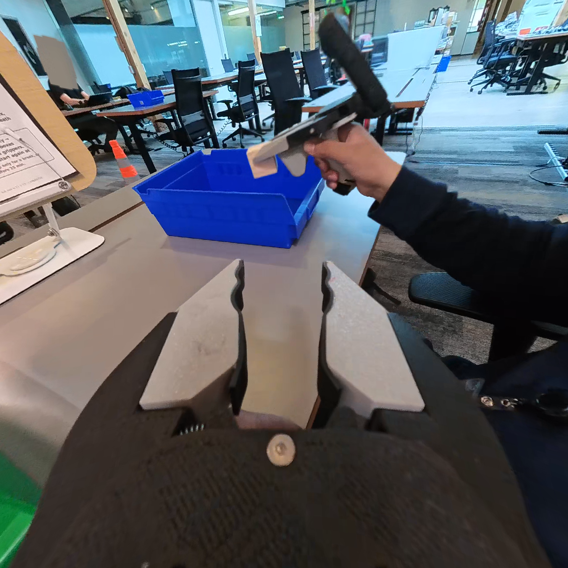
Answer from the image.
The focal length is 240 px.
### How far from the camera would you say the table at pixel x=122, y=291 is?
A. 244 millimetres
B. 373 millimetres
B. 373 millimetres

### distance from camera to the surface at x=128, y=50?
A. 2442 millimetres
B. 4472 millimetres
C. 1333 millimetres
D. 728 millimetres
B. 4472 millimetres

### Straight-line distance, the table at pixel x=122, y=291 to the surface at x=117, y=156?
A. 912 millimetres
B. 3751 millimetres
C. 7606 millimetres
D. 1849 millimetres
D. 1849 millimetres

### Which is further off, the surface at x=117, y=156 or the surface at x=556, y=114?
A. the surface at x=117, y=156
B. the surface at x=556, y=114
B. the surface at x=556, y=114

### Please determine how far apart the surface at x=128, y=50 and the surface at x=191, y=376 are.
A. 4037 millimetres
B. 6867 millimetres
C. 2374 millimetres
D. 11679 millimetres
B. 6867 millimetres

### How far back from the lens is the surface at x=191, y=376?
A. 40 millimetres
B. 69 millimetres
B. 69 millimetres

